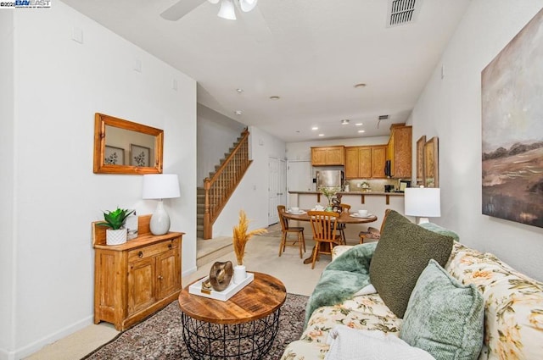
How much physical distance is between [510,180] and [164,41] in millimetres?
2996

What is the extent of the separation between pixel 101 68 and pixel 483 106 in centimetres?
306

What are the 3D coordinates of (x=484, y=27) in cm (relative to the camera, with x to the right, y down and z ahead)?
(144, -103, 173)

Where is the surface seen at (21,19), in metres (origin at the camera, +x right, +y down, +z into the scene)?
(-1.77, -1.14, 1.81)

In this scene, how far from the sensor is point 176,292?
2.70 m

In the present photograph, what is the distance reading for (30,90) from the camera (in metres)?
1.86

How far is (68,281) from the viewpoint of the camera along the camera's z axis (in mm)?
2078

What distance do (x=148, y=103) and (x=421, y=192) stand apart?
2.93 meters

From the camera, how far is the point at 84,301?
7.18ft

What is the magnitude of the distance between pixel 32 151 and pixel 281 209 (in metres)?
3.30

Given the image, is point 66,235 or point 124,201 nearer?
point 66,235

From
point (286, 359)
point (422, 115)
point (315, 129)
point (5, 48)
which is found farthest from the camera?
point (315, 129)

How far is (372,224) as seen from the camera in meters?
5.38

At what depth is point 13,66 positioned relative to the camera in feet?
5.85

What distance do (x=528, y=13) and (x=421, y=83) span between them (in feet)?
8.24

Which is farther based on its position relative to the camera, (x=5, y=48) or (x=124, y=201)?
(x=124, y=201)

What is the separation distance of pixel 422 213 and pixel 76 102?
3132 millimetres

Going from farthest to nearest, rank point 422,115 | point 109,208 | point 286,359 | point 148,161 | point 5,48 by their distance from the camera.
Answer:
point 422,115 > point 148,161 > point 109,208 > point 5,48 > point 286,359

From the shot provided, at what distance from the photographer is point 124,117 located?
101 inches

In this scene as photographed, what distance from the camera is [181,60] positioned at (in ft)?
9.78

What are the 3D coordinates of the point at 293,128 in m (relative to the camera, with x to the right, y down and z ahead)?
(0.58, -1.33, 6.58)

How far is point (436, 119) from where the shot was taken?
296 centimetres

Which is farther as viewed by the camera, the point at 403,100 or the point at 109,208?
the point at 403,100
